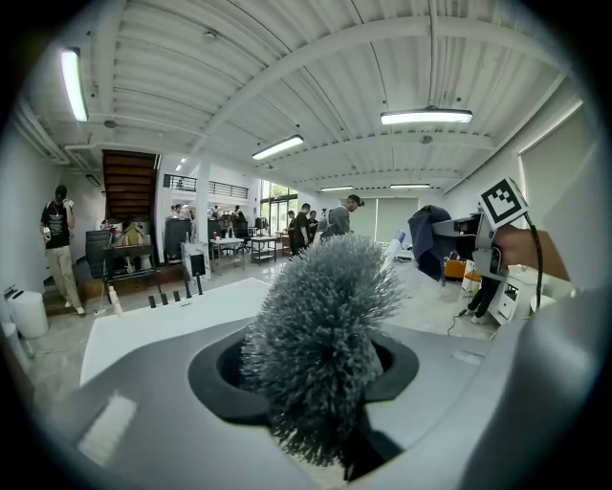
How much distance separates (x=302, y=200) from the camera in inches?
211.32

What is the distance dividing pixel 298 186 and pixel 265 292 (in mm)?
4562

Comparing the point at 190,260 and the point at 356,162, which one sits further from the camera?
the point at 356,162

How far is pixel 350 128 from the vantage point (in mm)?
2049

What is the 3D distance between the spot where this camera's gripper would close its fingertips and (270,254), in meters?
4.70

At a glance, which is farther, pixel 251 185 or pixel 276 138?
pixel 251 185

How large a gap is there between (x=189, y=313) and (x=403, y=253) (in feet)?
20.18

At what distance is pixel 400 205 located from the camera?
4.73 meters

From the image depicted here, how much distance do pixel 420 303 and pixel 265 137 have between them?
419.1 centimetres

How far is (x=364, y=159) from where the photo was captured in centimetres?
314.9

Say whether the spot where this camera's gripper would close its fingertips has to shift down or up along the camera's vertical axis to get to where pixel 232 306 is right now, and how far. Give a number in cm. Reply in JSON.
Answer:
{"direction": "down", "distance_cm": 41.6}

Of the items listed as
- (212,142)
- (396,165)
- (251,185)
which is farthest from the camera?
(251,185)

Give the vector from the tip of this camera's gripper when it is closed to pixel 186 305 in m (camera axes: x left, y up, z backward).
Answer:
(0.902, -0.404, -0.743)

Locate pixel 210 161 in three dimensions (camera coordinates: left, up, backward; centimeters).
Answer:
(216.7, 189.8, -266.0)

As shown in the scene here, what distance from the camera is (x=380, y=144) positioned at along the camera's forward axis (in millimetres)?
2208

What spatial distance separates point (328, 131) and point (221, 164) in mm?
2529

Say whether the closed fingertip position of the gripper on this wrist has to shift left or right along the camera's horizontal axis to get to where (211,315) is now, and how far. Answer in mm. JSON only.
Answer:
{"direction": "left", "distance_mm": 645}

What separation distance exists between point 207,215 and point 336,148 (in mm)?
3121

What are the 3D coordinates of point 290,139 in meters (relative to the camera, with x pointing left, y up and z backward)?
(0.255, 1.665, -1.975)

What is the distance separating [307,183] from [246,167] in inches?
87.12

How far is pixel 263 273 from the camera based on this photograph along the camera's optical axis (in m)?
3.33

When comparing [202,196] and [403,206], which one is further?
[403,206]

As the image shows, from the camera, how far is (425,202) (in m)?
4.23

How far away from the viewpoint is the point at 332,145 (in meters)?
2.60

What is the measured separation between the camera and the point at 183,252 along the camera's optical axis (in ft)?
7.86

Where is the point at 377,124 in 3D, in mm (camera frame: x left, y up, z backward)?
(-1166, 1978, -1833)

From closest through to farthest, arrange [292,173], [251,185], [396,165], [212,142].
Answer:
[212,142] < [396,165] < [292,173] < [251,185]
